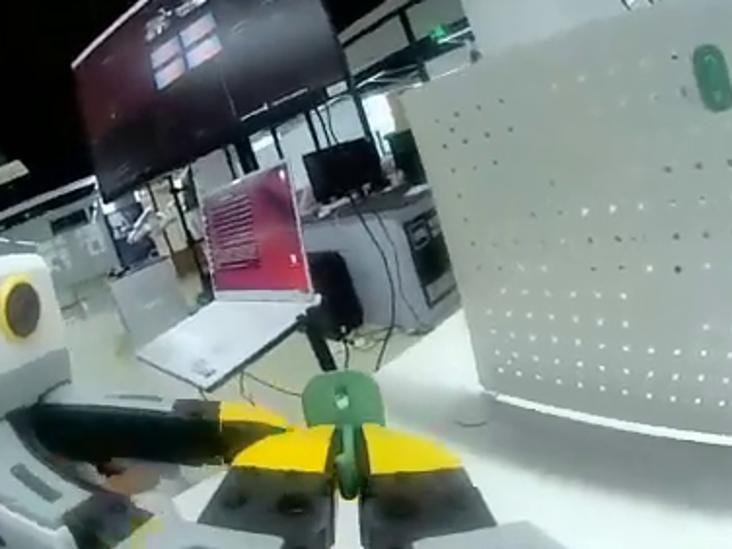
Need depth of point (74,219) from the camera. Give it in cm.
Point (74,219) sits about 497.0 cm away.
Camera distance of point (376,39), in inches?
Roughly 158.5 in from the viewpoint.
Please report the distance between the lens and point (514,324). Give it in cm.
It's about 41.3 cm away.
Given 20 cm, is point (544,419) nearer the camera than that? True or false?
false
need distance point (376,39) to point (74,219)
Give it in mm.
They're about 4917 mm apart.
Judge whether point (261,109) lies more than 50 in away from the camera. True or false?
false
